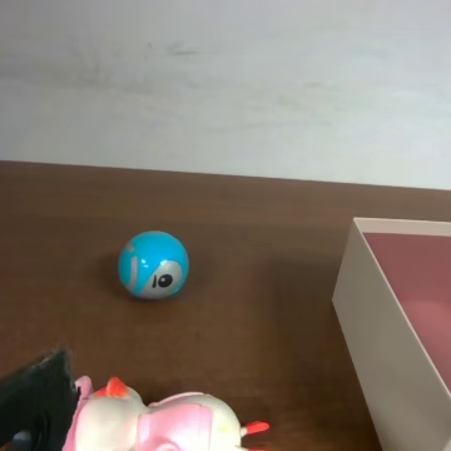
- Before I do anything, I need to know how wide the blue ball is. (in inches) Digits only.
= 2.2
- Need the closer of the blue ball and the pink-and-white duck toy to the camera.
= pink-and-white duck toy
